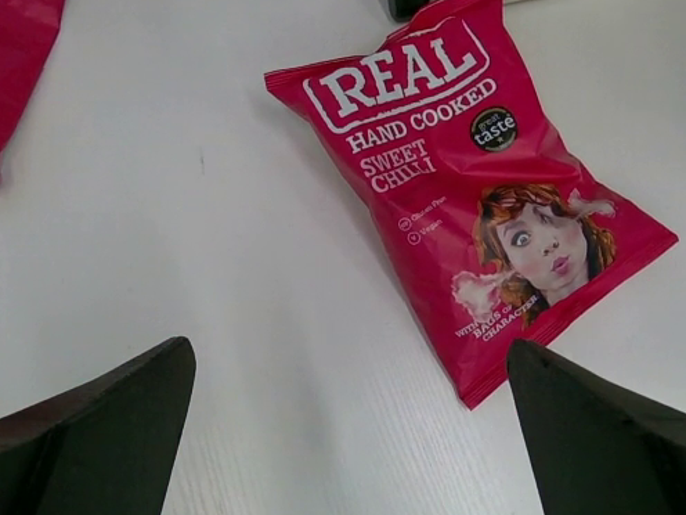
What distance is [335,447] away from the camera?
0.355 m

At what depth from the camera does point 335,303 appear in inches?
15.02

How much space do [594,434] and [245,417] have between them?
0.967 feet

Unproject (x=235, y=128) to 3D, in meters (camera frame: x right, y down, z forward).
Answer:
(-0.081, -0.097, 0.415)

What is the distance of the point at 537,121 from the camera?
1.228 ft

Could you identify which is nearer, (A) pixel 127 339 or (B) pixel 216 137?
(A) pixel 127 339

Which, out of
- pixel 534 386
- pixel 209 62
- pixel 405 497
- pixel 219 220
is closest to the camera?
pixel 534 386

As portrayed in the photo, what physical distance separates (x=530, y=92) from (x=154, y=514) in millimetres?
358

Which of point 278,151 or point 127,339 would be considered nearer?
point 127,339

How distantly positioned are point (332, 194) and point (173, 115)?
13.5cm

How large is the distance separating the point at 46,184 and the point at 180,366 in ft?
1.051

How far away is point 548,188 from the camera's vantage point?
37.2 centimetres

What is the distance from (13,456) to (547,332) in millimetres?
355

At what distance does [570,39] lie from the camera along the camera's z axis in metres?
0.453

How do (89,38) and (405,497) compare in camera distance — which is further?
(89,38)

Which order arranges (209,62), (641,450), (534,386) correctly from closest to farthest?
(641,450) < (534,386) < (209,62)

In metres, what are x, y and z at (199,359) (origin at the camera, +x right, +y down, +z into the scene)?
(-0.097, 0.069, 0.367)

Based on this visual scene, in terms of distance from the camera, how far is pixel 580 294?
1.209 ft

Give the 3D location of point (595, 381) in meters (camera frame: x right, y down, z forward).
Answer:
(0.052, 0.025, 0.107)

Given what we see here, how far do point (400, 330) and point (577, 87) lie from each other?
0.251 metres

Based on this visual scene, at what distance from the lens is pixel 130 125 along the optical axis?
41.1 centimetres

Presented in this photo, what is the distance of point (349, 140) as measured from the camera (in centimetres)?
34.8

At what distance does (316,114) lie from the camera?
1.166 feet
